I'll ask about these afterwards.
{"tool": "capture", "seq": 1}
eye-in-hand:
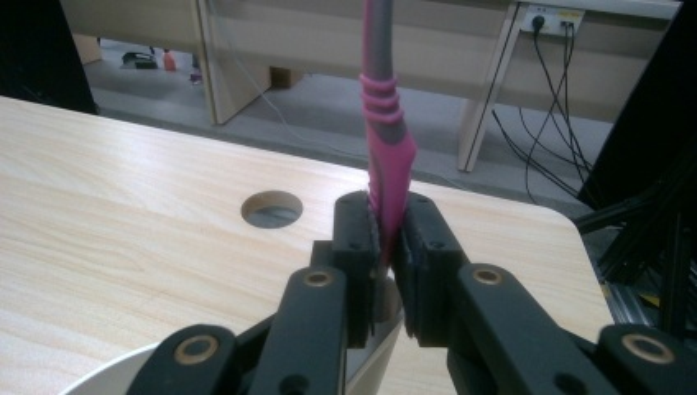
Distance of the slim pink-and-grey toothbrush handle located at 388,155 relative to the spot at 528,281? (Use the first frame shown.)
About 0.218 meters
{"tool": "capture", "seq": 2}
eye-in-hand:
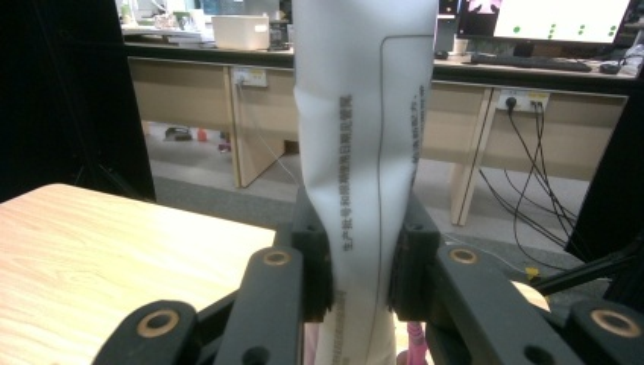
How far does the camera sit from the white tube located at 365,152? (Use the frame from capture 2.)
About 0.071 meters
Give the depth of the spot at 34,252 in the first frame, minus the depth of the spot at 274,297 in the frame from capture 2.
0.178 meters
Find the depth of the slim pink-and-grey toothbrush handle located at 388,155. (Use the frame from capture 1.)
About 0.079 meters
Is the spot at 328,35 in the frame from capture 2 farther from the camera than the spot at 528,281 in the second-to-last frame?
Nope
